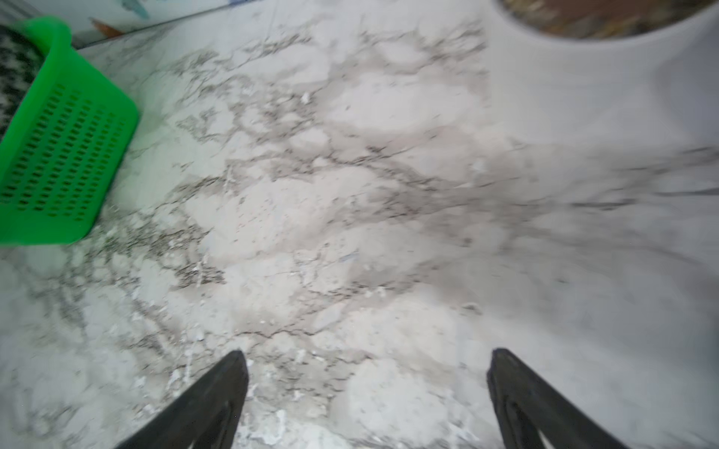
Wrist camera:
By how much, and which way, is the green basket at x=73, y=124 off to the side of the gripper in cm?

Laterally, the green basket lies away from the gripper tips by 32.5cm to the left.

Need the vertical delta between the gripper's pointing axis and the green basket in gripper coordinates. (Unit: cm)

According to the wrist camera, the green basket sits relative to the claw's center line at 5.5cm up.

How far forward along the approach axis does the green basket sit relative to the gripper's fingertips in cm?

Counting only the direction the gripper points, the green basket is ahead of the jaw tips by 23.2cm.

